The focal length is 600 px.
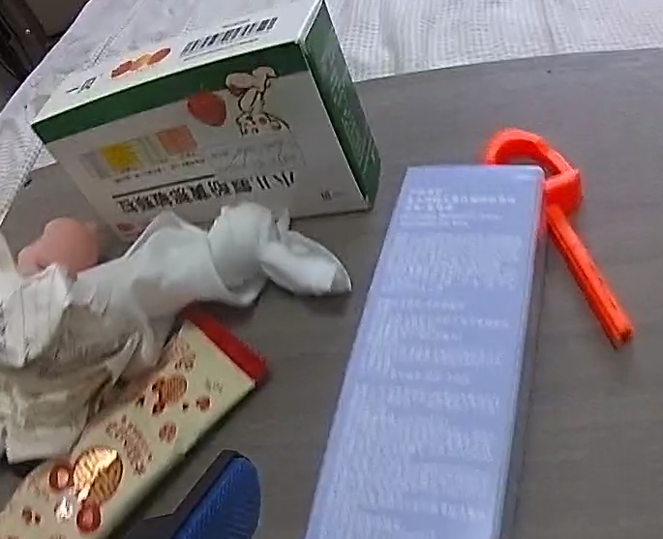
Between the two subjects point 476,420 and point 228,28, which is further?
point 228,28

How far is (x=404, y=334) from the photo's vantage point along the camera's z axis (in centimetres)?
15.2

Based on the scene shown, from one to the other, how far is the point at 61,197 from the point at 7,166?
369 mm

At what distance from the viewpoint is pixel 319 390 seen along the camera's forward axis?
189 mm

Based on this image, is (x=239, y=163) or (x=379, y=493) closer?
(x=379, y=493)

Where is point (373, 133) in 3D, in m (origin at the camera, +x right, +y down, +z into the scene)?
(0.017, -0.060, 0.258)

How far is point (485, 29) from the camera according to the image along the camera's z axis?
1.497 ft

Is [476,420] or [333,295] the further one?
[333,295]

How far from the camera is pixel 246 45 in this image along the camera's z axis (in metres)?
0.18

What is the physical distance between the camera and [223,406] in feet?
0.62

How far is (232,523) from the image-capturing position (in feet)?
0.35

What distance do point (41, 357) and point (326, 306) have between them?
3.99 inches

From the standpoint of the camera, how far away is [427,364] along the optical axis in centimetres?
14.4

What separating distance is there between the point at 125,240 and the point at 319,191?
106mm

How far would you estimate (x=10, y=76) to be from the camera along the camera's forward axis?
1.61 metres

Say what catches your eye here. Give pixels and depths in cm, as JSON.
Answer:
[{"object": "green-and-white carton", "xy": [226, 123], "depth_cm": 20.4}, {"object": "long blue box", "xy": [427, 420], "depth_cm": 13.5}, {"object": "orange plastic strip", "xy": [572, 247], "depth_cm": 17.8}, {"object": "red-and-cream snack wrapper", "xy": [127, 451], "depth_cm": 18.8}]

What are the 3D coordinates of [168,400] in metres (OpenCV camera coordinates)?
(-0.057, 0.043, 0.197)

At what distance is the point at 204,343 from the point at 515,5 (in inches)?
16.31
